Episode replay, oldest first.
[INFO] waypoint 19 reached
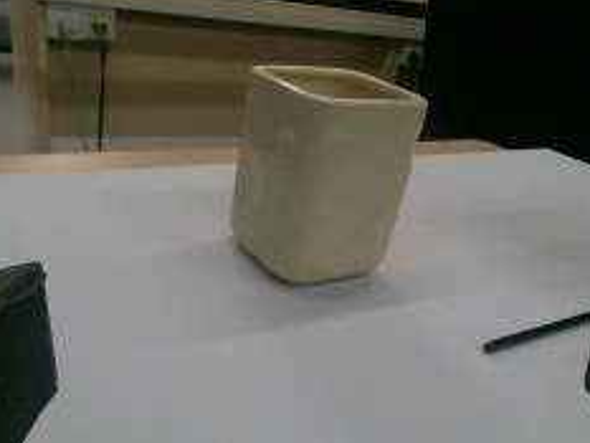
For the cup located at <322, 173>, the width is 10 cm.
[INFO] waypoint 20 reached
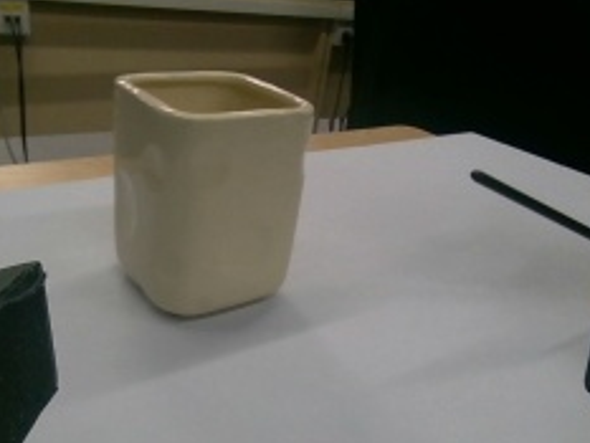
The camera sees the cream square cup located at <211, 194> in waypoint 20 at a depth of 25 cm.
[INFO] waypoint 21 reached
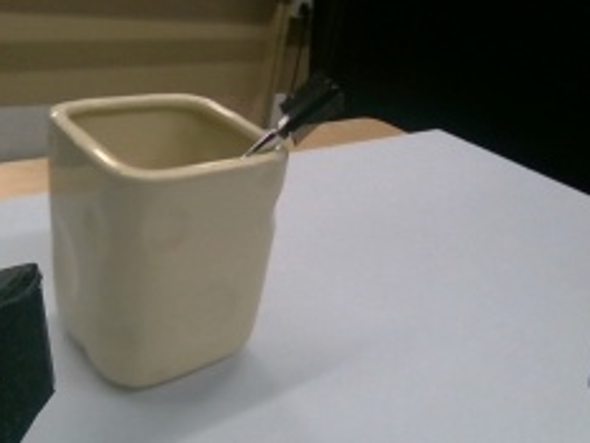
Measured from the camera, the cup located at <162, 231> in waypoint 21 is 20 cm away.
